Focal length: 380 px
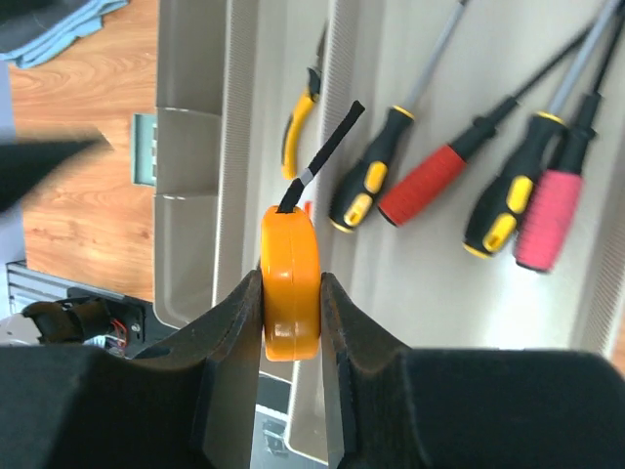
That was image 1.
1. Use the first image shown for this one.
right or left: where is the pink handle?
right
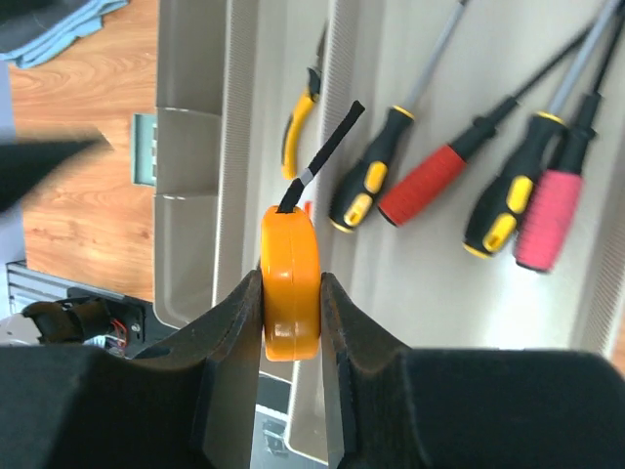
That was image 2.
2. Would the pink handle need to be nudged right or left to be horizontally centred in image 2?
left
